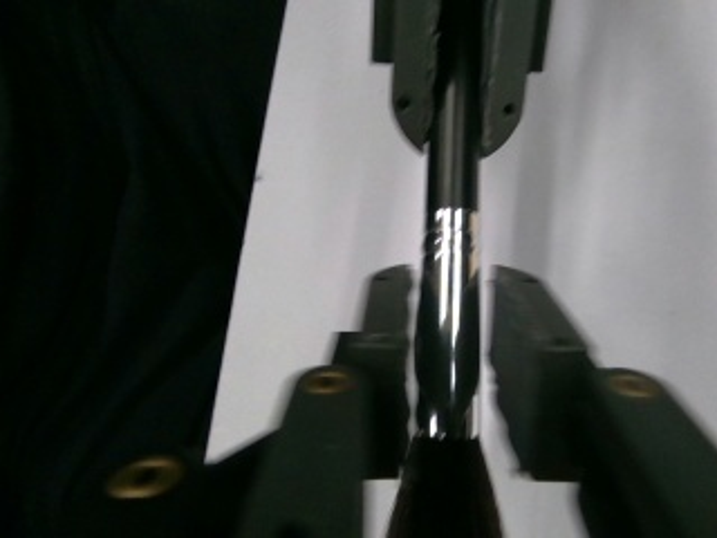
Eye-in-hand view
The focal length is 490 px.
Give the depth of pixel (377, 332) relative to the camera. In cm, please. approx. 8cm
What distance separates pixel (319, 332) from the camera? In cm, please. approx. 18cm
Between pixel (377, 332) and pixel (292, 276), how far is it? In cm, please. approx. 11cm
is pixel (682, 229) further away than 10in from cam no
